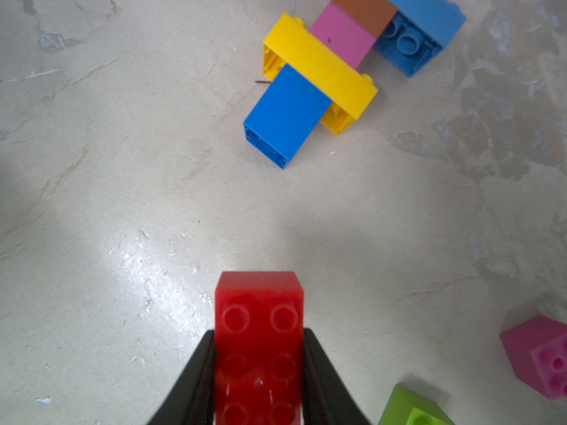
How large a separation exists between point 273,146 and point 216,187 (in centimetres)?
5.1

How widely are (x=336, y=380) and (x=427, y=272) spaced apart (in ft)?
0.428

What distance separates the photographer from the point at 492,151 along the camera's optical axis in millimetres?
177

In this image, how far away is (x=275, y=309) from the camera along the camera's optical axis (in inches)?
3.36

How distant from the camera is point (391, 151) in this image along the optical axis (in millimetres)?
169

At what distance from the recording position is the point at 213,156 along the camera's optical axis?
6.10 inches

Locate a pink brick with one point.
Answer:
(552, 357)

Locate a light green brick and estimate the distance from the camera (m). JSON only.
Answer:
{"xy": [412, 408], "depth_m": 0.155}

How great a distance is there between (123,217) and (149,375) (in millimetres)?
100

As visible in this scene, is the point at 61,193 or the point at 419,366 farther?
the point at 419,366

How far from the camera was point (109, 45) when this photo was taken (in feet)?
0.479

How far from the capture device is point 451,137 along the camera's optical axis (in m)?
0.173

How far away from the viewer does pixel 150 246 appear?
0.151m

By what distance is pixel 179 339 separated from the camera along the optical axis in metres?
0.154

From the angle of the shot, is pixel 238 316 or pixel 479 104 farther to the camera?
pixel 479 104

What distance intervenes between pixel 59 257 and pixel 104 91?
0.107 m

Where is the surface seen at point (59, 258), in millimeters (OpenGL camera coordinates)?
(-149, -29, -144)

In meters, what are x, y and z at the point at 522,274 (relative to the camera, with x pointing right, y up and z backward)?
(0.161, -0.039, -0.181)
